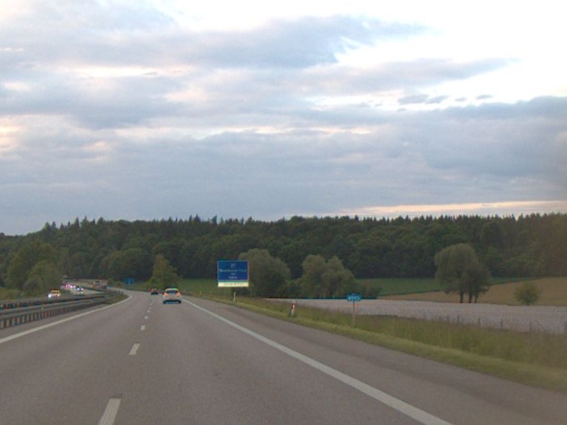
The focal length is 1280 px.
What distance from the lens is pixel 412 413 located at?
54.6 feet

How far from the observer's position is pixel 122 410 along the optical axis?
16.7 m

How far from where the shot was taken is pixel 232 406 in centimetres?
1745

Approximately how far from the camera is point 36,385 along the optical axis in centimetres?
2054

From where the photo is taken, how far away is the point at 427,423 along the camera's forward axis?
15.4 m

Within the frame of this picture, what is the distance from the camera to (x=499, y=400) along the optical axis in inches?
738

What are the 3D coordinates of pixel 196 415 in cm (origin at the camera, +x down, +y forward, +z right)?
(244, 1601, -110)

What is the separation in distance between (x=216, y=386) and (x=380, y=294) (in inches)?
1262

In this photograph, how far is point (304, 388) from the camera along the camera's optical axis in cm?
2076

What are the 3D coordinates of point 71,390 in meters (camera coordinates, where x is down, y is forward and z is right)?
(2.65, 19.71, -3.30)

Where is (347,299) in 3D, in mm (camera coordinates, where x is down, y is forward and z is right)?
(3356, 51981, 2579)

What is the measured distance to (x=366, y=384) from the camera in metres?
21.8

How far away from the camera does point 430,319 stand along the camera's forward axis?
46.6m
